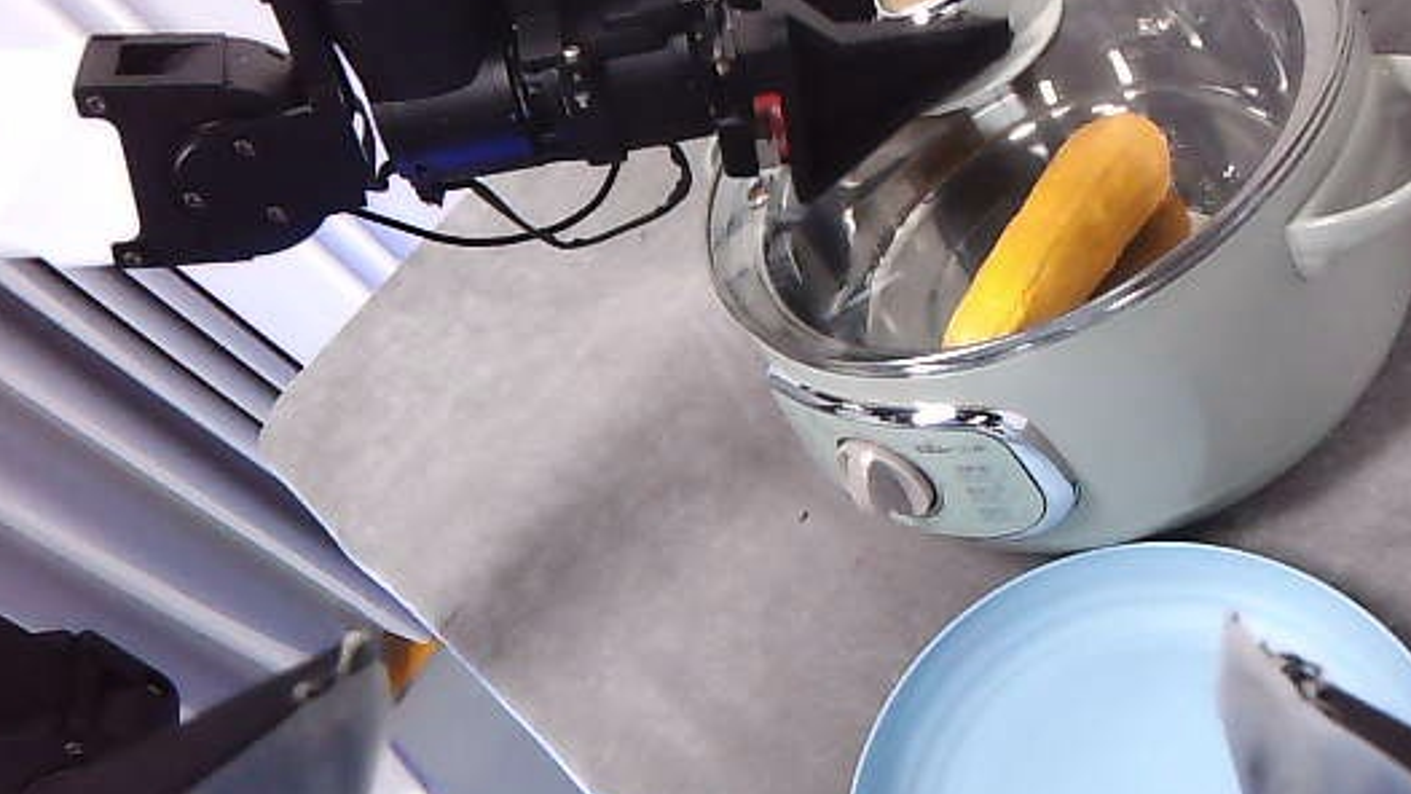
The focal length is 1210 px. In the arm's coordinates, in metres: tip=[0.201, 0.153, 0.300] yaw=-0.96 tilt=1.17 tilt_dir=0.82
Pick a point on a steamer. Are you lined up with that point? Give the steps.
Steamer: pixel (1195, 374)
Going straight down, the gripper lands: below the picture
Error right in the picture ≈ 0.045 m
Error up in the picture ≈ 0.202 m
Picture right, in the arm's axes = (cos(yaw), sin(yaw)) = (cos(-0.96), sin(-0.96)) = (0.574, -0.819)
Picture up, in the arm's axes = (-sin(yaw), cos(yaw)) = (0.819, 0.574)
Move = error right × picture right + error up × picture up = 0.045 × (0.574, -0.819) + 0.202 × (0.819, 0.574) = (0.191, 0.079) m
Target = tip + move = (0.201, 0.153) + (0.191, 0.079) = (0.392, 0.232) m
Length of the move = √(0.191² + 0.079²) = 0.207 m
Lined up (within 0.02 m)? 0.207 ≥ 0.02, so no
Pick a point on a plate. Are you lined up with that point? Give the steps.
Plate: pixel (1141, 789)
Going straight down, the gripper lands: below the picture
Error right in the picture ≈ -0.012 m
Error up in the picture ≈ 0.119 m
Picture right, in the arm's axes = (cos(yaw), sin(yaw)) = (cos(-0.96), sin(-0.96)) = (0.574, -0.819)
Picture up, in the arm's axes = (-sin(yaw), cos(yaw)) = (0.819, 0.574)
Move = error right × picture right + error up × picture up = -0.012 × (0.574, -0.819) + 0.119 × (0.819, 0.574) = (0.091, 0.078) m
Target = tip + move = (0.201, 0.153) + (0.091, 0.078) = (0.292, 0.231) m
Length of the move = √(0.091² + 0.078²) = 0.120 m
Lined up (within 0.02 m)? 0.120 ≥ 0.02, so no
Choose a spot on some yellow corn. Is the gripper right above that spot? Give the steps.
Yellow corn: pixel (1060, 226)
Going straight down, the gripper lands: below the picture
Error right in the picture ≈ 0.014 m
Error up in the picture ≈ 0.300 m
Picture right, in the arm's axes = (cos(yaw), sin(yaw)) = (cos(-0.96), sin(-0.96)) = (0.574, -0.819)
Picture up, in the arm's axes = (-sin(yaw), cos(yaw)) = (0.819, 0.574)
Move = error right × picture right + error up × picture up = 0.014 × (0.574, -0.819) + 0.300 × (0.819, 0.574) = (0.254, 0.161) m
Target = tip + move = (0.201, 0.153) + (0.254, 0.161) = (0.455, 0.314) m
Length of the move = √(0.254² + 0.161²) = 0.301 m
Lined up (within 0.02 m)? 0.301 ≥ 0.02, so no
